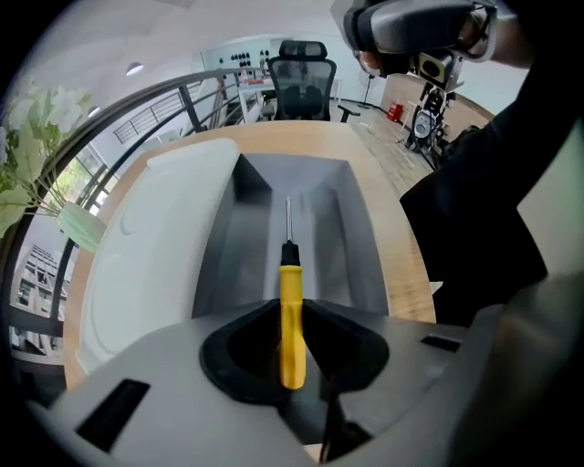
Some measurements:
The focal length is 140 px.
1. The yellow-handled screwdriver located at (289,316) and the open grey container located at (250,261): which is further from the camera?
The open grey container.
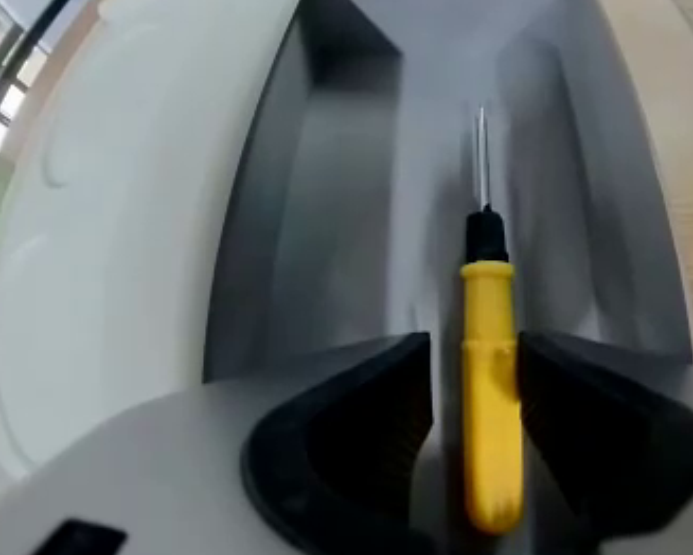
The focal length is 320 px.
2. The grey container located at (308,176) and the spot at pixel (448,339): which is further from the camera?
The grey container located at (308,176).
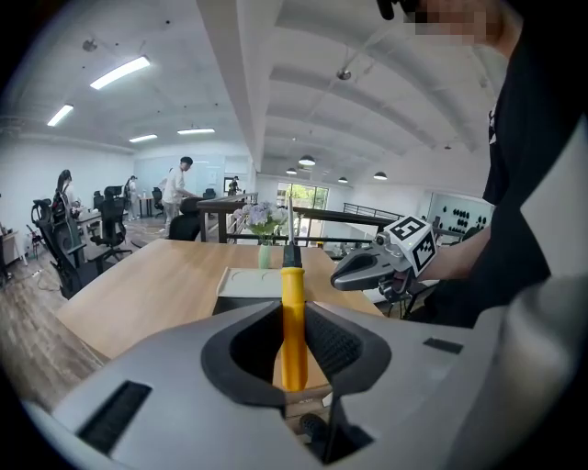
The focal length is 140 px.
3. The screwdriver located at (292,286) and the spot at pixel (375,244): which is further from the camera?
The spot at pixel (375,244).
